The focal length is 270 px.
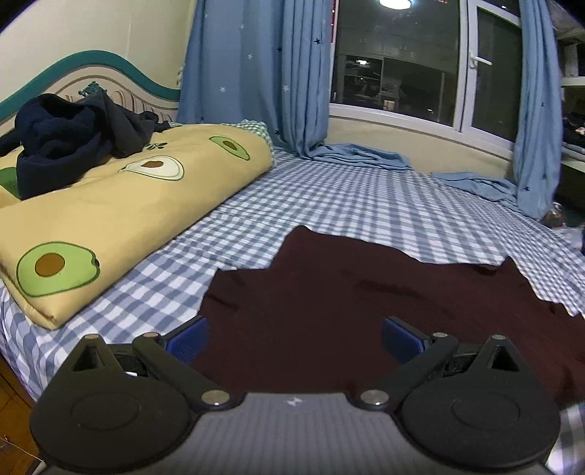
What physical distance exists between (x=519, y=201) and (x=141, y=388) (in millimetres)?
1529

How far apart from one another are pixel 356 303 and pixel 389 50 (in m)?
1.64

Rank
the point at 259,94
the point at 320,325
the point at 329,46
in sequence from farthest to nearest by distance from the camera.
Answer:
the point at 259,94 → the point at 329,46 → the point at 320,325

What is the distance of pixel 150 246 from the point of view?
1.344ft

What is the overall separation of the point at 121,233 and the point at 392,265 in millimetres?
417

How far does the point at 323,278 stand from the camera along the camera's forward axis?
14.50 inches

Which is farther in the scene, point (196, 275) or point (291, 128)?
point (291, 128)

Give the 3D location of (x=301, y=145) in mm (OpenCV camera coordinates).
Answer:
(15, -550, 1303)

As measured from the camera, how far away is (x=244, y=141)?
2.689 ft

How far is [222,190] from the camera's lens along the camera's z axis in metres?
0.64

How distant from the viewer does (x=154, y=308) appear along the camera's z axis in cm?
31.2

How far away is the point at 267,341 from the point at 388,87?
162.6 centimetres

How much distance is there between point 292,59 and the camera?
1.12 m

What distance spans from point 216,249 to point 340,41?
1.57 m

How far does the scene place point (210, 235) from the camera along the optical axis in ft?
1.66

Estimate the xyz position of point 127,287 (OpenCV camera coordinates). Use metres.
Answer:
(-0.249, 0.049, 0.339)

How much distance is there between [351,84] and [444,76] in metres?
0.59

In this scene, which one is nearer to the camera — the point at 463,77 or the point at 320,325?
the point at 320,325

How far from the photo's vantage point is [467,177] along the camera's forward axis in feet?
4.08

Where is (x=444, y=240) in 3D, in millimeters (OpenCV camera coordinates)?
(351, -31, 587)

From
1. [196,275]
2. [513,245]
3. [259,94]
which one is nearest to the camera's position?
[196,275]

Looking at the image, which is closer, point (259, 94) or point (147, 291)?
point (147, 291)

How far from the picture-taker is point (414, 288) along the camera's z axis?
0.35 meters
